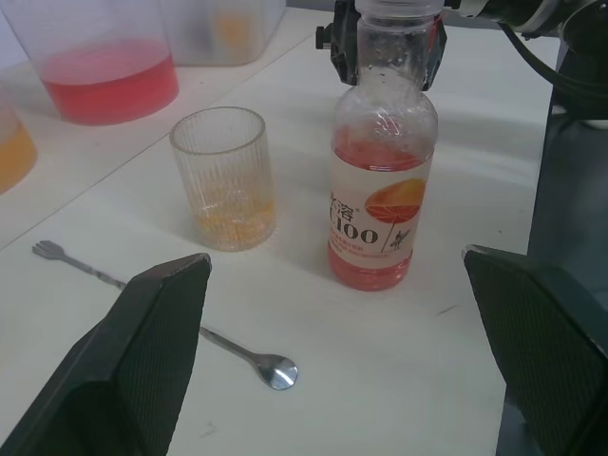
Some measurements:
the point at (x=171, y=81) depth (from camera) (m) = 0.498
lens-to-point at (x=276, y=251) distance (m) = 0.319
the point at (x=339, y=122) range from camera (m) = 0.211
